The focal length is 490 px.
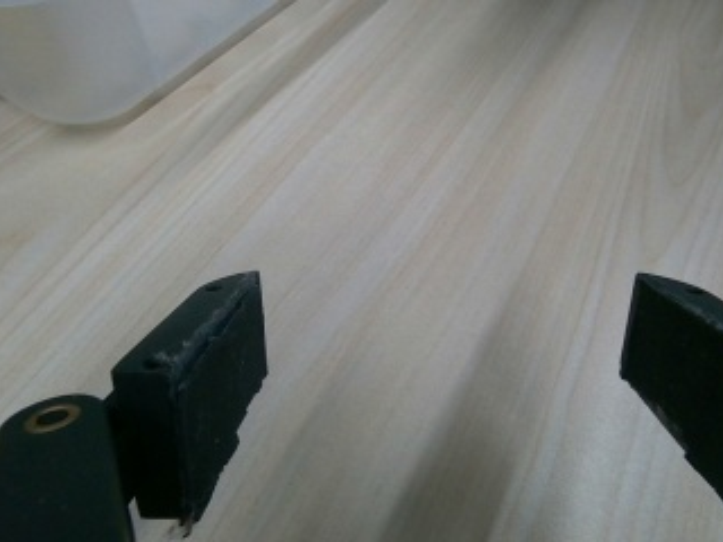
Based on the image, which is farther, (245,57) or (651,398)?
(245,57)

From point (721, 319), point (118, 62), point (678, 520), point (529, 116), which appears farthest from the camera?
point (529, 116)

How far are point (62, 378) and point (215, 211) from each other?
6.2 centimetres

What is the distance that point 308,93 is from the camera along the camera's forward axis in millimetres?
187

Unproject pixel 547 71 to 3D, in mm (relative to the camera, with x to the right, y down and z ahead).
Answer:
(79, -85, 201)

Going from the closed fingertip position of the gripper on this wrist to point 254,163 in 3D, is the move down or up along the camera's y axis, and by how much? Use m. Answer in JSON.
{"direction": "up", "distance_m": 0.044}

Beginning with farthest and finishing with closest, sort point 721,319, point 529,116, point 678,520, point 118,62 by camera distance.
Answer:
point 529,116 > point 118,62 > point 678,520 > point 721,319

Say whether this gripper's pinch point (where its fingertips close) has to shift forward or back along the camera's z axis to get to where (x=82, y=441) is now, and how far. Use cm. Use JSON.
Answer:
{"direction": "back", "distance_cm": 5.4}

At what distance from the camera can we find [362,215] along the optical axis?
0.160 m

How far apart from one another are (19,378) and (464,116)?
0.162 meters

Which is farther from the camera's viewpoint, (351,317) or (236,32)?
(236,32)

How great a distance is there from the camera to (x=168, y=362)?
64mm

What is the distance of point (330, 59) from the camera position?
19.7 cm

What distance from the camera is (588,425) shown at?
12.8 cm

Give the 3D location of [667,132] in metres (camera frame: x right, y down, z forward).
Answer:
(0.123, -0.056, 0.186)

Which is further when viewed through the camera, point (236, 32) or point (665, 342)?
point (236, 32)

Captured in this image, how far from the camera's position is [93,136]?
171 mm

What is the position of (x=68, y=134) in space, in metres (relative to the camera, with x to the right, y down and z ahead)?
(-0.097, -0.046, 0.171)

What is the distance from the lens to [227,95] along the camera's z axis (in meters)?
0.184

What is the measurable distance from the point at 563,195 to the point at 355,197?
73mm

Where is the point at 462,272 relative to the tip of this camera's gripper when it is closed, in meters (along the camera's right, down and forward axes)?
(0.012, -0.007, 0.039)

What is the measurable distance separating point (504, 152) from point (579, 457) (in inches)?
4.20

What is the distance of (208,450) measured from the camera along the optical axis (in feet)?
0.236

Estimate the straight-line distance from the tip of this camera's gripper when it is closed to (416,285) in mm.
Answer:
36

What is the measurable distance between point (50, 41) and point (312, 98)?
81 mm

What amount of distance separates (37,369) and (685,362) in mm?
147

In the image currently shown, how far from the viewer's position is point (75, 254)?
149 mm
